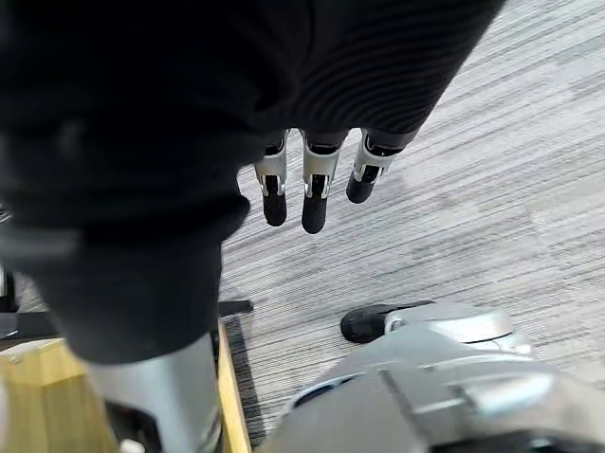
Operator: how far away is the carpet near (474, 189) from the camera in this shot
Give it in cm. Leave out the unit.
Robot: 51
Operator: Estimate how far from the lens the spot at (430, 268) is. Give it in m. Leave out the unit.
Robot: 0.52
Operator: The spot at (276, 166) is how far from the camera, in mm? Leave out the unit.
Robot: 139
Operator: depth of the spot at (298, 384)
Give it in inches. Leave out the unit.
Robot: 22
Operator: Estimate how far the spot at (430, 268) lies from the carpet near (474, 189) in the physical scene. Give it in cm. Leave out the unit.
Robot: 16
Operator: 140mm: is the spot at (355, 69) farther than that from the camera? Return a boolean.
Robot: False
